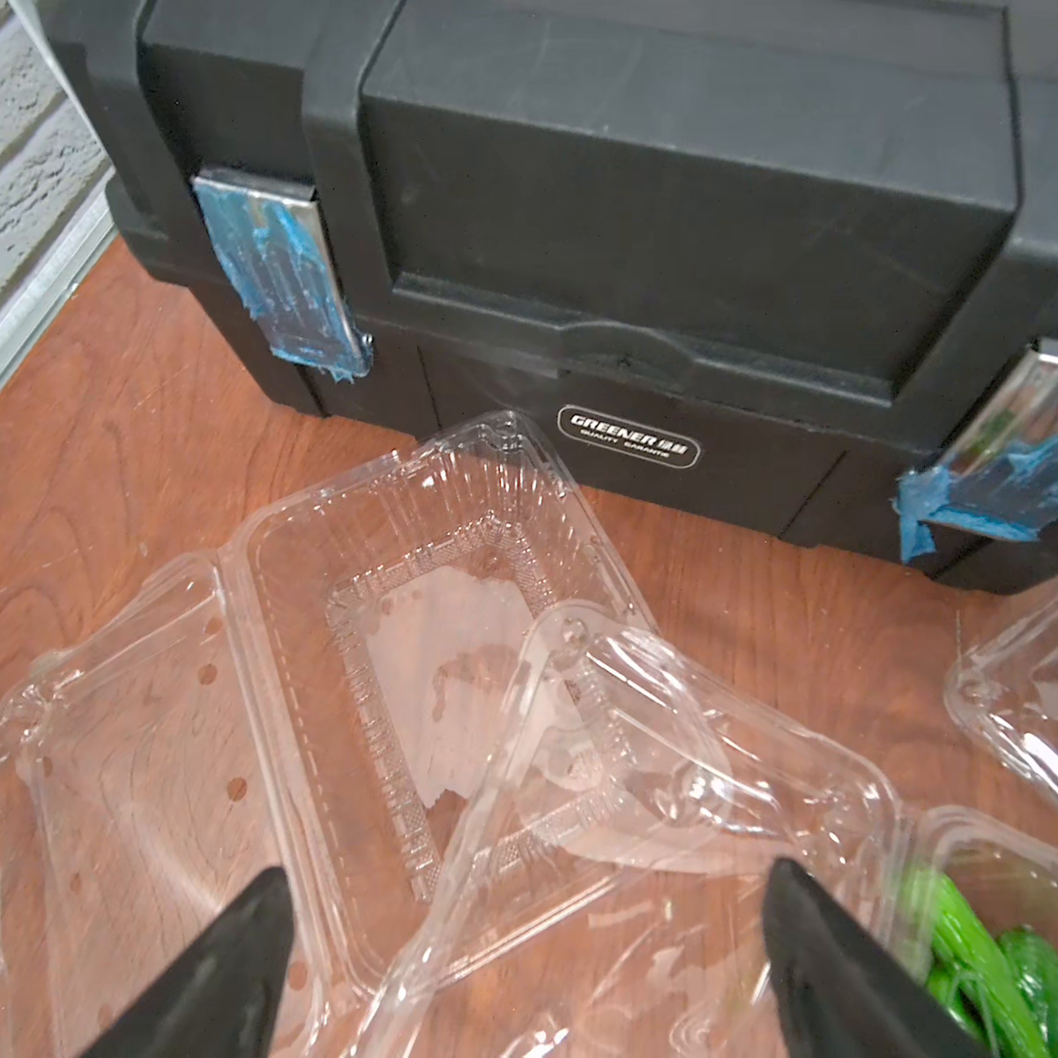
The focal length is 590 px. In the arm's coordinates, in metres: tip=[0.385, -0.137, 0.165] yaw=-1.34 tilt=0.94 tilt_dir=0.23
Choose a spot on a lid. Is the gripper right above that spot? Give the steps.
Lid: at (618, 806)
Where the gripper would land: (539, 865)
Error right in the picture ≈ 0.032 m
Error up in the picture ≈ 0.020 m
Picture right, in the arm's axes = (cos(yaw), sin(yaw)) = (cos(-1.34), sin(-1.34)) = (0.229, -0.973)
Picture up, in the arm's axes = (-sin(yaw), cos(yaw)) = (0.973, 0.229)
Move = error right · picture right + error up · picture up = 0.032 · (0.229, -0.973) + 0.020 · (0.973, 0.229) = (0.027, -0.027) m
Goal = tip + move = (0.385, -0.137) + (0.027, -0.027) = (0.412, -0.164) m
Length of the move = √(0.027² + (-0.027)²) = 0.038 m
Lined up (within 0.02 m)? 0.038 ≥ 0.02, so no
